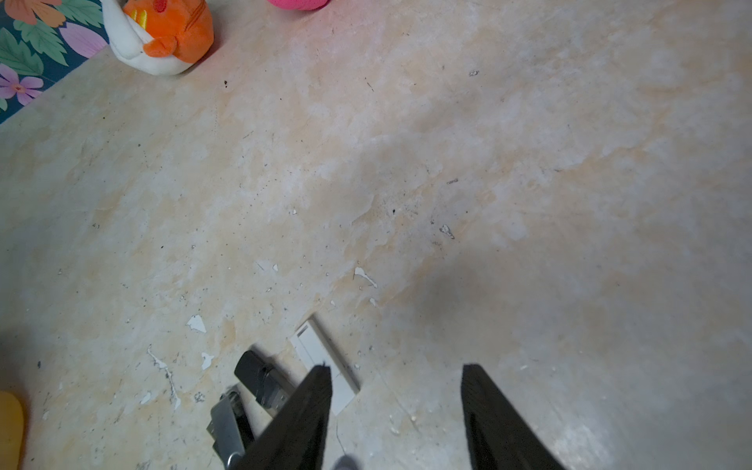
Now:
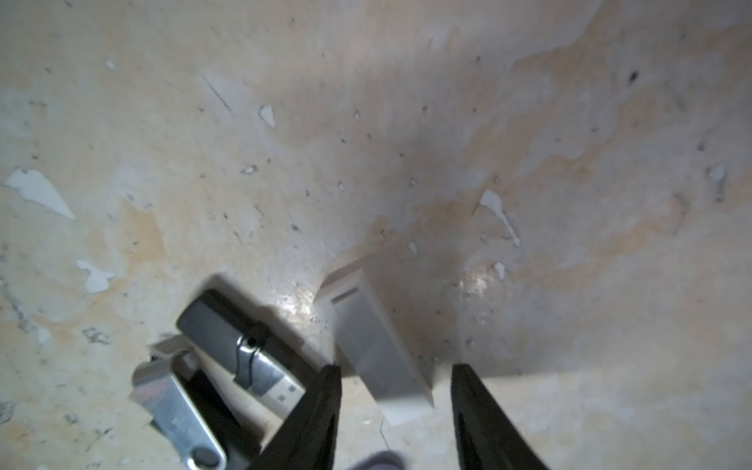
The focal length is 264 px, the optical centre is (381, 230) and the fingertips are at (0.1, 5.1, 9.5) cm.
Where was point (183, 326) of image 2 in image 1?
[236, 372]
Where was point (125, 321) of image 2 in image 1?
[213, 383]
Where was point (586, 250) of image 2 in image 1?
[407, 279]
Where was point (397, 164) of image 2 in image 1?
[320, 269]
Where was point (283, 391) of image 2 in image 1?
[278, 400]
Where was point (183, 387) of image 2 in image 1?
[234, 415]
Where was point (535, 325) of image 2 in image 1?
[401, 327]
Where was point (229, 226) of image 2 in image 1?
[260, 316]
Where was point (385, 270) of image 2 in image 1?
[322, 317]
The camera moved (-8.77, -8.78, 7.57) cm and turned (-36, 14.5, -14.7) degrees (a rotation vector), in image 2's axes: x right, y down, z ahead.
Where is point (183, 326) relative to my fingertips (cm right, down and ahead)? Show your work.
Match in image 1: (236, 372)
Lens distortion: small, but non-square pixels can throw off triangulation
Depth by eye: about 8.9 cm
Right of the camera: about -6.8 cm
Down from the camera: about 3.0 cm
Offset = (right, down, depth) - fingertips = (-6.8, 3.0, 8.9) - (0.1, 5.1, 9.5) = (-6.9, -2.1, -0.6) cm
Between the fingers? no
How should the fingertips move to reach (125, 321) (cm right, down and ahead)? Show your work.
Match in image 1: (213, 383)
Lens distortion: small, but non-square pixels can throw off triangulation
Depth by eye: about 9.7 cm
Right of the camera: about -9.5 cm
Down from the camera: about 3.1 cm
Offset = (right, down, depth) - fingertips = (-9.5, 3.1, 9.7) - (0.1, 5.1, 9.5) = (-9.6, -2.0, 0.2) cm
Between the fingers? no
